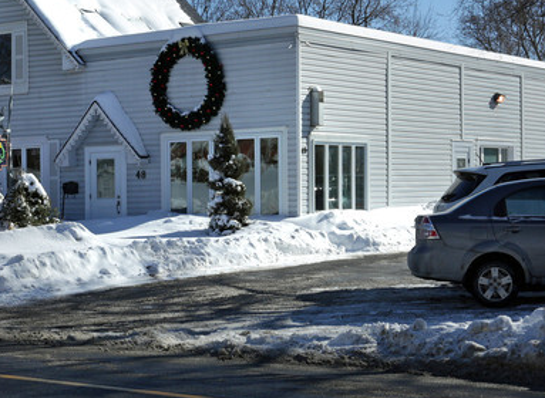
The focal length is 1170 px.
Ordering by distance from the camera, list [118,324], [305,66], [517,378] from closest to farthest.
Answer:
[517,378] → [118,324] → [305,66]

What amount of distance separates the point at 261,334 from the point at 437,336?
2093 millimetres

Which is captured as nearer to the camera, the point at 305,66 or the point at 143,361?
the point at 143,361

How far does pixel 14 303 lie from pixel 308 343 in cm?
643

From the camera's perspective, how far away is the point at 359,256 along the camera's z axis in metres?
24.3

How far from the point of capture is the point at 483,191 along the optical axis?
613 inches

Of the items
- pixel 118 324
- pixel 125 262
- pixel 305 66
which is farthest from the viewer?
pixel 305 66

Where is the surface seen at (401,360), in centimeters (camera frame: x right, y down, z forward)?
(127, 159, 1180)

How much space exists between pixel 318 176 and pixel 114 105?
586cm

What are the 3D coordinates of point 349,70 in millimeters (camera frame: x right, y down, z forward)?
(1922, -3230, 29311)

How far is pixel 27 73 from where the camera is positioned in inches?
1269

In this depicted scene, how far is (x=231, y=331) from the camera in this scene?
1370 centimetres

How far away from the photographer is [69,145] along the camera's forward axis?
101 ft

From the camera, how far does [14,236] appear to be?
21529mm

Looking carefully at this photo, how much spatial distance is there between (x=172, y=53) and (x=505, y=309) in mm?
15951

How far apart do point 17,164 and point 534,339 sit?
2300cm

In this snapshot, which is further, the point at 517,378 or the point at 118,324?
the point at 118,324

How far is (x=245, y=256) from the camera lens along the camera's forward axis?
73.6 ft

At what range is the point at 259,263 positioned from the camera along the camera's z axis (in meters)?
22.6

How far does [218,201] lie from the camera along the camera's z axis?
24.3 metres

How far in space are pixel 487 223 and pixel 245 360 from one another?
4557 mm

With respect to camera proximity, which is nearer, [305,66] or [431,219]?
[431,219]

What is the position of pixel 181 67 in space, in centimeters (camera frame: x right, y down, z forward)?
(-229, -332, 2923)
